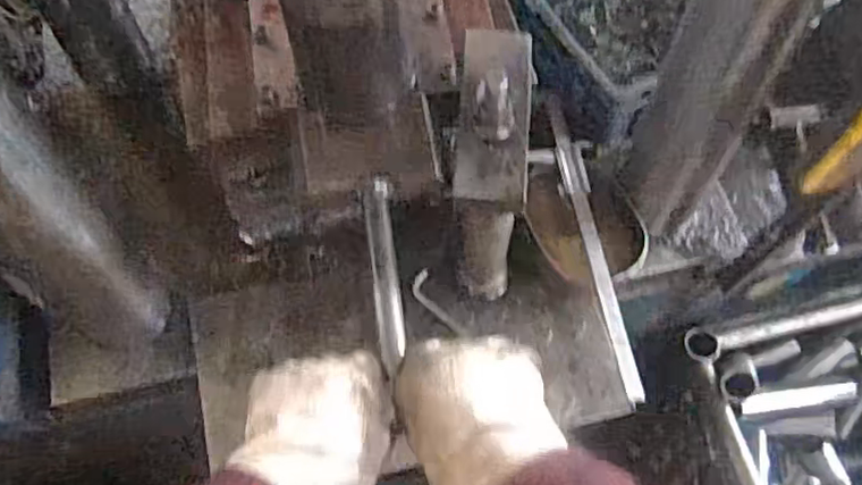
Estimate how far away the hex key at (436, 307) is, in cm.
85.7
